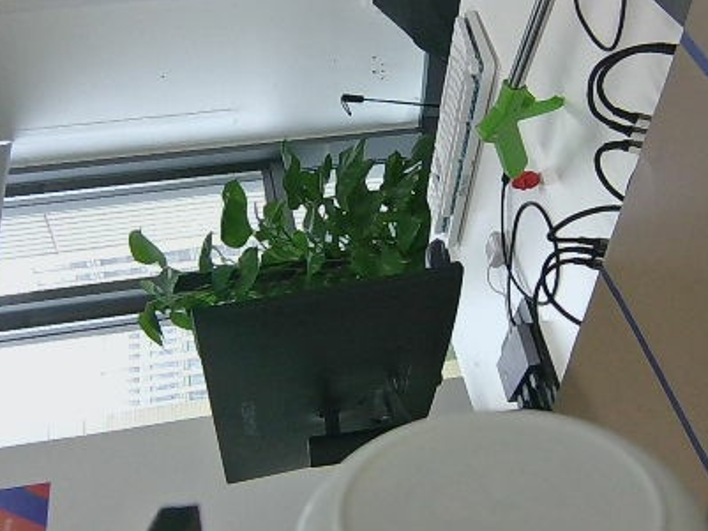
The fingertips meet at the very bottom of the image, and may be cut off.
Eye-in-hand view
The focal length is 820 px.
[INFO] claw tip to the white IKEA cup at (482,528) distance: 50mm.
